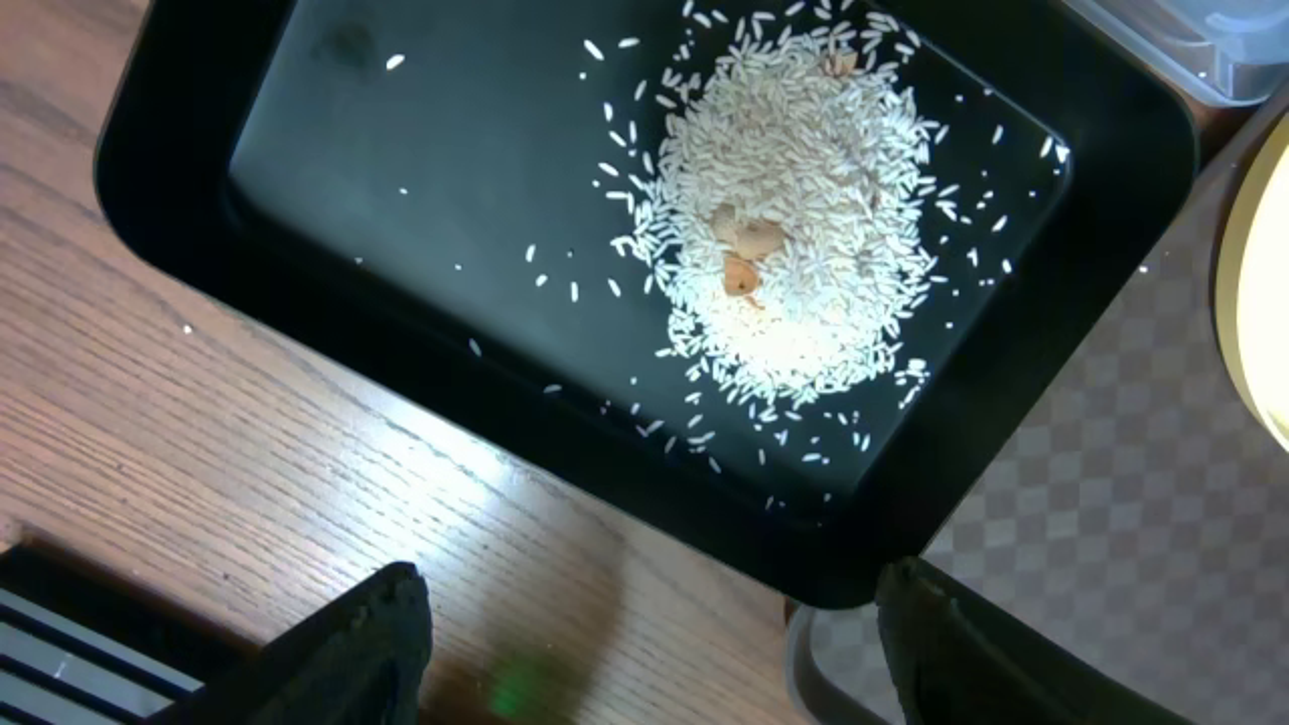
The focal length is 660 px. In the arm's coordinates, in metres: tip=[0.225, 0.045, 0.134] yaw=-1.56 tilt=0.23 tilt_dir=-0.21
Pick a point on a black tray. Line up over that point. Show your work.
Black tray: pixel (230, 190)
Going straight down, the gripper lands at: (627, 365)
Offset right in the picture ≈ -0.131 m
Offset up in the picture ≈ 0.059 m
Picture right, in the arm's axes = (cos(yaw), sin(yaw)) = (cos(-1.56), sin(-1.56)) = (0.011, -1.000)
Picture up, in the arm's axes = (-sin(yaw), cos(yaw)) = (1.000, 0.011)
Move = offset right × picture right + offset up × picture up = -0.131 × (0.011, -1.000) + 0.059 × (1.000, 0.011) = (0.058, 0.132) m
New position = tip + move = (0.225, 0.045) + (0.058, 0.132) = (0.283, 0.177) m
Distance to move = √(0.058² + 0.132²) = 0.144 m
Lined up before the move (within 0.02 m)? 0.144 ≥ 0.02, so no
